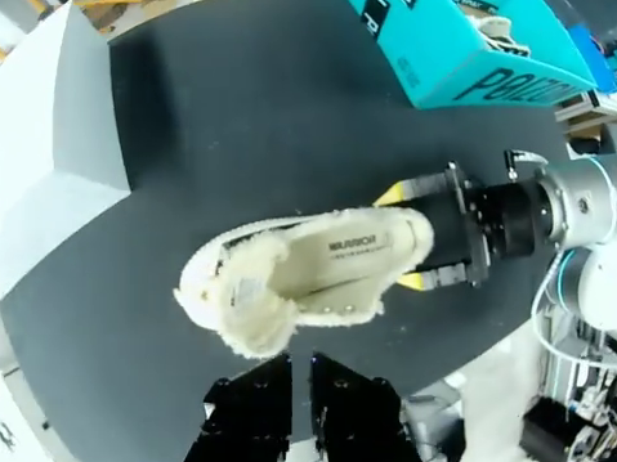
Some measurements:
The estimated depth of the point at (356, 326) from the camera is 306 millimeters.
Of the point at (88, 178) and the point at (353, 180), the one farther from the camera is the point at (353, 180).
From where the picture was taken, the point at (372, 183) is about 319 millimeters away.
From the lens, the point at (501, 292) is about 350 millimeters away.
The point at (397, 319) appears at a camera distance of 316 millimeters.
The point at (465, 102) lies at roughly 325 millimeters from the camera.
